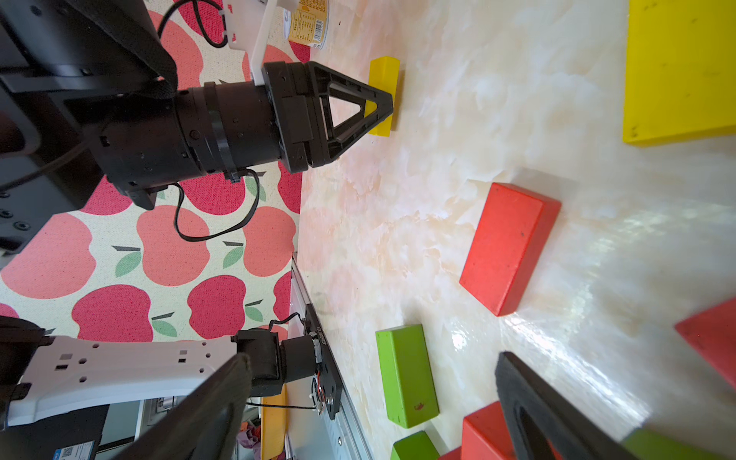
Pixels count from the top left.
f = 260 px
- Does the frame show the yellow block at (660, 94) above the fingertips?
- Yes.
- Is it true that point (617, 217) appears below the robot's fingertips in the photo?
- No.
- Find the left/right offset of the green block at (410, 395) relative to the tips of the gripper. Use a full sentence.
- I need to move sideways to line up with the green block at (410, 395), and the move is 2.8 cm to the right.
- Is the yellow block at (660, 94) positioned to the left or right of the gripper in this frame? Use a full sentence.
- The yellow block at (660, 94) lies to the gripper's right.
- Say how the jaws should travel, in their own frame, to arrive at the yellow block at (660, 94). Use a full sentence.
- In the end effector's own frame, reaching the yellow block at (660, 94) takes a move of 9.3 cm to the right, 8.5 cm up and 2.9 cm forward.
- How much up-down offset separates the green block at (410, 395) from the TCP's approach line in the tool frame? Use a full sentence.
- Seen from the wrist camera, the green block at (410, 395) sits off the gripper axis vertically, at 10.0 cm down.
